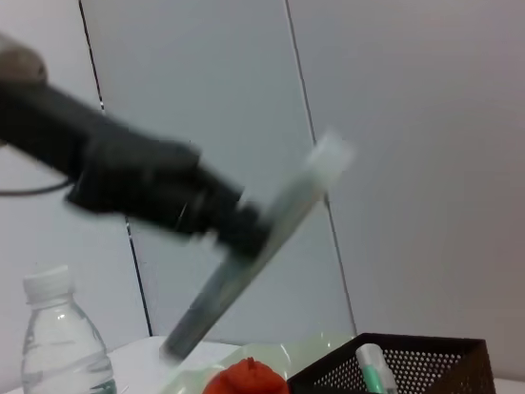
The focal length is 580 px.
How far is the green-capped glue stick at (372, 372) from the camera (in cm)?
32.5
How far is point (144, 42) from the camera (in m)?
0.80
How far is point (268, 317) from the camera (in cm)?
71.2
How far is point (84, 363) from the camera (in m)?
0.39
